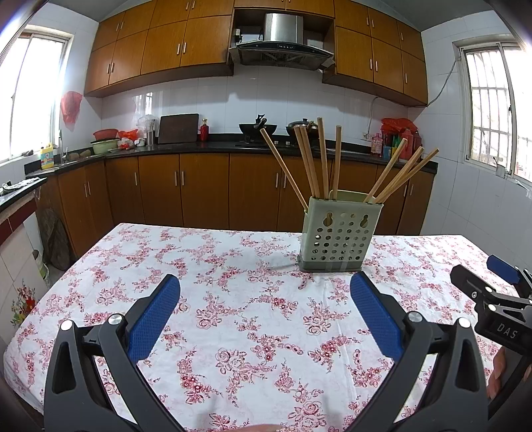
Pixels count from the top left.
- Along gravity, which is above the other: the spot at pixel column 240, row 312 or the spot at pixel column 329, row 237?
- The spot at pixel column 329, row 237 is higher.
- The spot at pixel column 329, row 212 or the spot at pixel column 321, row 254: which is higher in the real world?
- The spot at pixel column 329, row 212 is higher.
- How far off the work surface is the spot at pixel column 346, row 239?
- It's 69 mm up.
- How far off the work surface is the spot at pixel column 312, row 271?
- Its height is 0 mm.
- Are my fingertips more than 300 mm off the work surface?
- No
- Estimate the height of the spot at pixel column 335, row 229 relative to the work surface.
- Its height is 89 mm.
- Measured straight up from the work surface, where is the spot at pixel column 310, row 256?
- It's 32 mm up.
